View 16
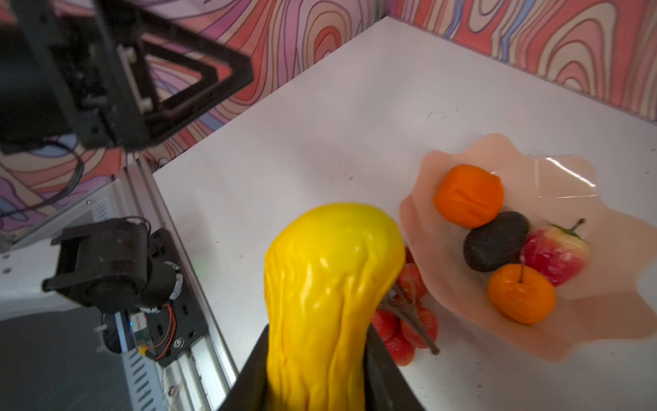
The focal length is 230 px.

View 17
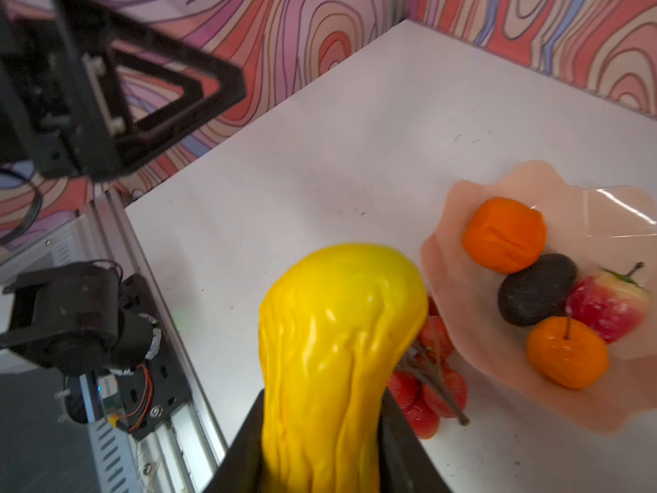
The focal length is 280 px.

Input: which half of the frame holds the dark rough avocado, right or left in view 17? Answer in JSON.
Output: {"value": "right"}
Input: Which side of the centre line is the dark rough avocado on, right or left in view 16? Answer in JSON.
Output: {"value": "right"}
